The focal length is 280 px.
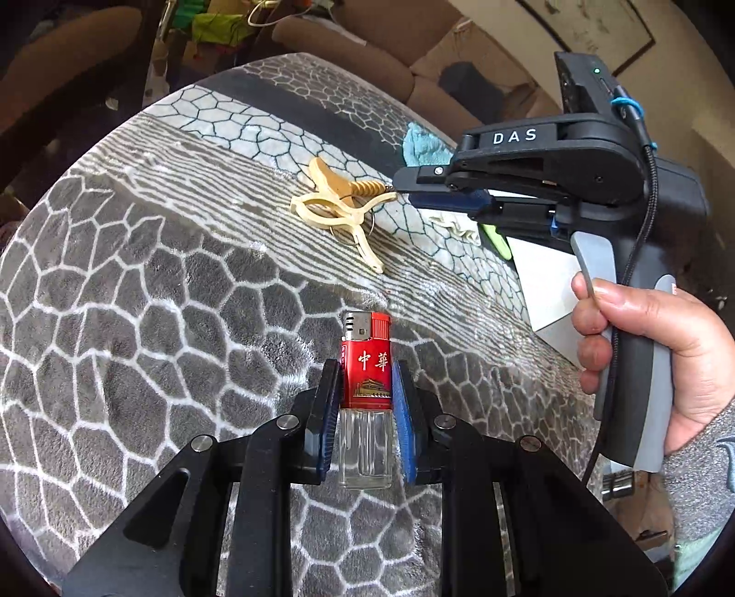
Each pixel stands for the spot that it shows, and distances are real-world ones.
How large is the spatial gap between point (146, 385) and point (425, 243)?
261 mm

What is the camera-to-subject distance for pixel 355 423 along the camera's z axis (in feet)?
0.357

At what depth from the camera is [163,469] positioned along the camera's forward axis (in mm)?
50

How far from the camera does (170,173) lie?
6.07 inches

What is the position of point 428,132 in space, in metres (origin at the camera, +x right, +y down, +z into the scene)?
(0.100, -0.259, 0.390)

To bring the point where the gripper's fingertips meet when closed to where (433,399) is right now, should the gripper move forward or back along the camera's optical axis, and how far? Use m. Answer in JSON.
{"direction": "back", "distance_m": 0.039}

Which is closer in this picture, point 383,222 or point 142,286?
point 142,286

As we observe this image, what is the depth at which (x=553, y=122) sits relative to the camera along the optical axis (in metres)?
0.075

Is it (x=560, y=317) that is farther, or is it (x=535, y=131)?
(x=560, y=317)

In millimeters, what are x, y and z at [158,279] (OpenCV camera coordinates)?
(-112, -9, 124)

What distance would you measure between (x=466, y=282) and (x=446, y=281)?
38 mm

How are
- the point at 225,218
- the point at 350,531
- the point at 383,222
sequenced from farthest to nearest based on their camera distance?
the point at 383,222 > the point at 225,218 > the point at 350,531

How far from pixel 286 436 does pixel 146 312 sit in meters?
0.104

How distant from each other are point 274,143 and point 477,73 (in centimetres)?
143.1

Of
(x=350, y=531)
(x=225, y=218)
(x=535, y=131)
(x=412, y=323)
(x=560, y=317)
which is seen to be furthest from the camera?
(x=560, y=317)

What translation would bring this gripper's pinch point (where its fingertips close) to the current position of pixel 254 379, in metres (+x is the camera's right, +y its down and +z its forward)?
(-0.056, 0.008, 0.002)

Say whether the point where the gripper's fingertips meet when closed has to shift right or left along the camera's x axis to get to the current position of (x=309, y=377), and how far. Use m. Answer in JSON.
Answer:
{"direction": "left", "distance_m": 0.030}

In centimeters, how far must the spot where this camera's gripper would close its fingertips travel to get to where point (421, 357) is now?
8.5

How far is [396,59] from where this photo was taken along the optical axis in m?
1.035

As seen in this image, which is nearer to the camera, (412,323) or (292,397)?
(292,397)

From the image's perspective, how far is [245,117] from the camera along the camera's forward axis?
22.5 cm

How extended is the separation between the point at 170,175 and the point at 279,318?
133mm

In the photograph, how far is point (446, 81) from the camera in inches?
41.44

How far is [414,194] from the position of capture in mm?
179

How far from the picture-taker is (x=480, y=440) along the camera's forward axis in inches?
2.65

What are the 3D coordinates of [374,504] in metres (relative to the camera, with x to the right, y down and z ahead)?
(0.005, 0.119, 0.130)

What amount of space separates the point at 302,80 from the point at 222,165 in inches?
11.02
